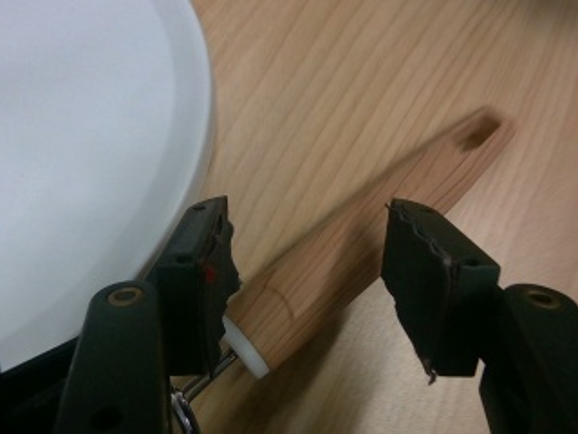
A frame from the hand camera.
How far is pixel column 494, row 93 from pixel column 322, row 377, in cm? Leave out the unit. 12.7
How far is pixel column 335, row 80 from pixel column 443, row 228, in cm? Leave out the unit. 9.1
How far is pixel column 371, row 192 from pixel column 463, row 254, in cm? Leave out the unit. 4.8
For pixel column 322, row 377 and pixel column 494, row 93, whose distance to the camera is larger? pixel column 494, row 93
